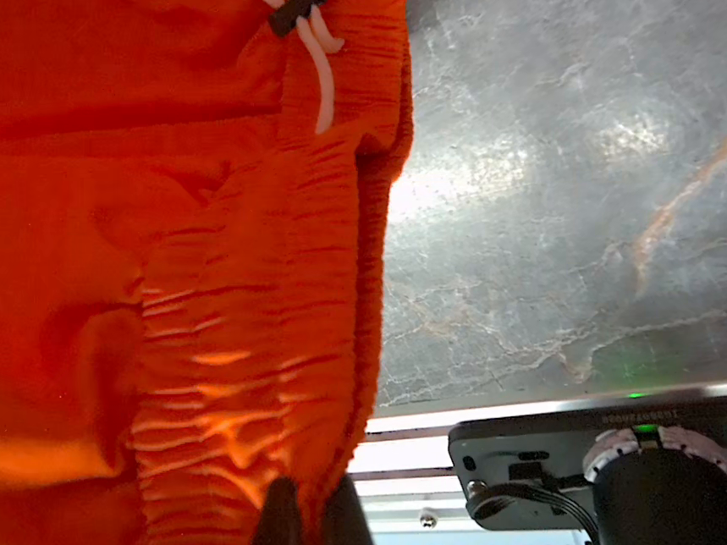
| closest to lens, the point at column 702, row 382 or the point at column 574, row 120 | point at column 574, row 120 |
| closest to lens, the point at column 717, row 446 or the point at column 151, row 531 | point at column 151, row 531 |
| closest to lens, the point at column 220, row 28 or the point at column 703, row 301 | point at column 220, row 28 |
| depth of the point at column 611, row 178 (mm) | 255 |
| range the point at column 702, row 382 to the point at column 717, row 446 (mm) | 27 |
